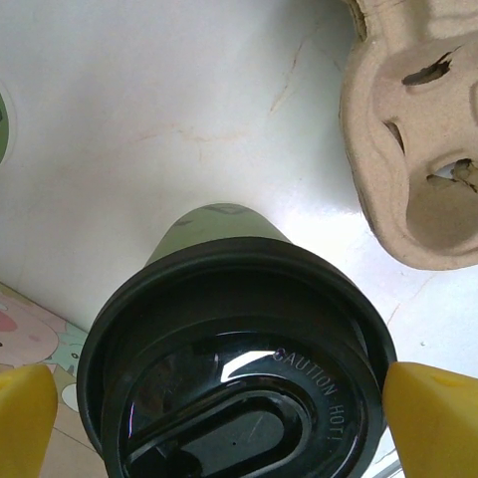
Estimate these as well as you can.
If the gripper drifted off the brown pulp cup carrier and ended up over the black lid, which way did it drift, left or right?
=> Left
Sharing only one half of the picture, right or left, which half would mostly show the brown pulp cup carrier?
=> Right
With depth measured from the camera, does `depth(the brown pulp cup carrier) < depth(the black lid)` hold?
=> No
